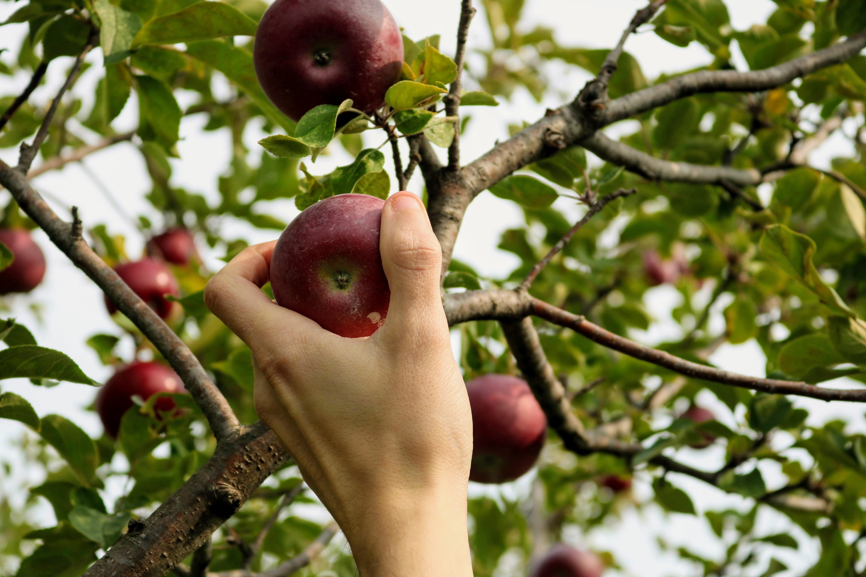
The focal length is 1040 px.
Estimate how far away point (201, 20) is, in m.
0.621
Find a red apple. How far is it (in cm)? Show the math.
Position in the image: (334, 266)
Edge pixels: (331, 196), (339, 335)
Size in the image = sqrt((339 - 331)^2 + (335 - 196)^2) = 139 px
Real size ≈ 6.8 cm
Distance = focal length * real size / size in the image = 1040 * 6.8 / 139 = 50.9 cm
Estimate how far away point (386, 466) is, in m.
0.462
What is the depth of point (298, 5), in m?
0.582
